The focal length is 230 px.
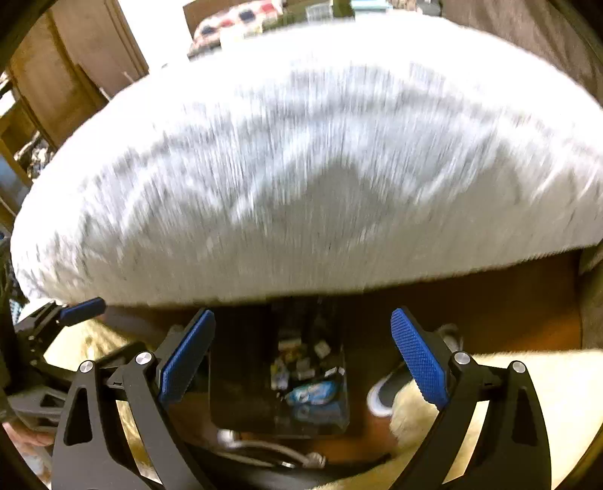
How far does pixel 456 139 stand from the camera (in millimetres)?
84

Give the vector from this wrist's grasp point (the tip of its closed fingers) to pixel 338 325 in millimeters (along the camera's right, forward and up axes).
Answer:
(81, 348, -132)

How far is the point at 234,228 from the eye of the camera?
0.126m

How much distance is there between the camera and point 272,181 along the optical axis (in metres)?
0.107

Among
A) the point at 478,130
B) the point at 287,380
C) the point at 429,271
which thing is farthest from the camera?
the point at 287,380

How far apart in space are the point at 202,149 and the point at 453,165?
12.7 centimetres

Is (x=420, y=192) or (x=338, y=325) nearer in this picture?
(x=420, y=192)

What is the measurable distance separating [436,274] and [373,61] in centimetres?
17.2

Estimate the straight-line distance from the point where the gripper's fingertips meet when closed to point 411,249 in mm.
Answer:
80

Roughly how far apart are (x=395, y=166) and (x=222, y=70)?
12.2cm

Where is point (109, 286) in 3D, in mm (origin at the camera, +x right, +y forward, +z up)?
(-217, 195, -44)

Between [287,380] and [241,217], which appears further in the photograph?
[287,380]

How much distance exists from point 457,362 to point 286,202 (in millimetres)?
102

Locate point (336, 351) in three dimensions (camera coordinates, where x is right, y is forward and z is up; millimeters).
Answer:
(75, 445, -215)

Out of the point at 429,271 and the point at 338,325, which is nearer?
the point at 429,271

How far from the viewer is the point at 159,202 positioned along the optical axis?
118 mm

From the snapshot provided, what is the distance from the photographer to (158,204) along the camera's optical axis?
0.119 meters

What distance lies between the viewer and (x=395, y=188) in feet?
0.333

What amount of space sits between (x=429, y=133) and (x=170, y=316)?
2.245 feet

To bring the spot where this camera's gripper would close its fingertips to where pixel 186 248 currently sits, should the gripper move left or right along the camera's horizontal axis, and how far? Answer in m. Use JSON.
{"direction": "left", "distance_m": 0.077}

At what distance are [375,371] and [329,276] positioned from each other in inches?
14.38

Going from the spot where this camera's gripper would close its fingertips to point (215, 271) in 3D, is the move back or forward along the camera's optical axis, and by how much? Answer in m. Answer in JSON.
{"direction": "forward", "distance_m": 0.037}

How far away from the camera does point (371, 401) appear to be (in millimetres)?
378

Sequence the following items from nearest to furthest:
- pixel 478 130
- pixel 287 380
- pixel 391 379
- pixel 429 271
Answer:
pixel 478 130 → pixel 429 271 → pixel 391 379 → pixel 287 380

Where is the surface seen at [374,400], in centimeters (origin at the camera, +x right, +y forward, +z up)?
(14.7, 37.6, -30.7)

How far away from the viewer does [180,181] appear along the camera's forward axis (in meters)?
0.111

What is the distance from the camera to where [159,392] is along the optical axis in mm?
53
